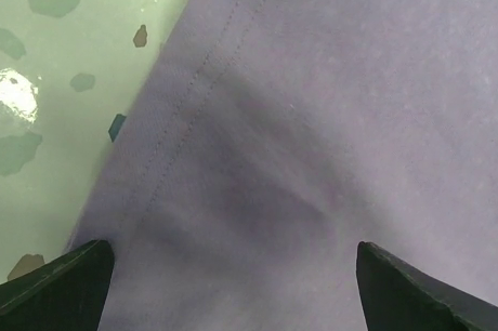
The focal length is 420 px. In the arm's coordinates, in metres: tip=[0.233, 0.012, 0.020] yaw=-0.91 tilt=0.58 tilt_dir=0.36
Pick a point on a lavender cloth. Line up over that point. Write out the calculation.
Lavender cloth: pixel (368, 79)
Where the gripper would land: (227, 236)
Offset right in the image ≈ 0.052 m
Offset up in the image ≈ 0.059 m
Image right, in the arm's axes = (cos(yaw), sin(yaw)) = (cos(-0.91), sin(-0.91)) = (0.614, -0.790)
Image up, in the arm's axes = (-sin(yaw), cos(yaw)) = (0.790, 0.614)
Move = offset right · image right + offset up · image up = 0.052 · (0.614, -0.790) + 0.059 · (0.790, 0.614) = (0.079, -0.005) m
New position = tip + move = (0.233, 0.012) + (0.079, -0.005) = (0.312, 0.007) m
Distance to move = √(0.079² + (-0.005)²) = 0.079 m
Lined up already (within 0.02 m)? 0.079 ≥ 0.02, so no
